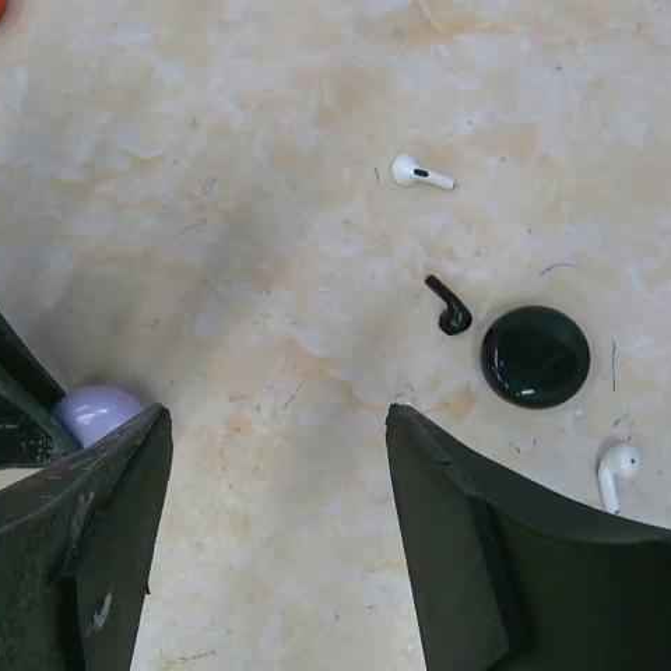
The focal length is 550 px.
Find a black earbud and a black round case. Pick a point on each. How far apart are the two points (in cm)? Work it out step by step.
Black earbud: pixel (450, 305), depth ≈ 26.8 cm
Black round case: pixel (534, 357), depth ≈ 25.3 cm
Gap across the image ≈ 4.3 cm
Depth gap = 26.8 - 25.3 = 1.5 cm
Distance = sqrt(gap across the image^2 + depth gap^2) = sqrt(4.3^2 + 1.5^2) = 4.6 cm
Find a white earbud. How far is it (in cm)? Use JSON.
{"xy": [420, 174], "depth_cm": 27.5}
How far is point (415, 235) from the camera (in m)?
0.284
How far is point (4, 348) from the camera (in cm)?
24.6
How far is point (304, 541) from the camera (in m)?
0.271
